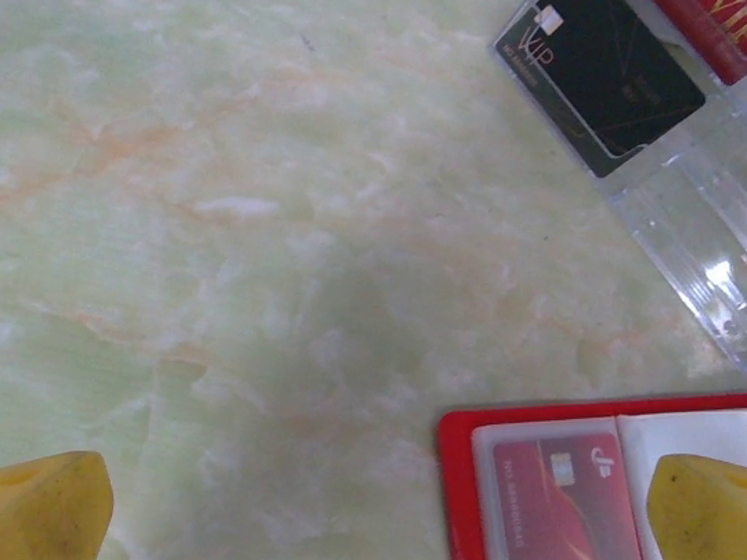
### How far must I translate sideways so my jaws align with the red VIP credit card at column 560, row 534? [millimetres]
Probably 63 millimetres right.

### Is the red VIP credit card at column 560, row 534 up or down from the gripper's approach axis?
Move down.

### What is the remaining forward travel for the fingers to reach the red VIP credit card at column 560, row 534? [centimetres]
5.1 centimetres in the pointing direction.

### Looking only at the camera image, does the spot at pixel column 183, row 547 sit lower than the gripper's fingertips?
Yes.

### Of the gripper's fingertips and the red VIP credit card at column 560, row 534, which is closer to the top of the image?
The gripper's fingertips are nearer the top of the image than the red VIP credit card at column 560, row 534.

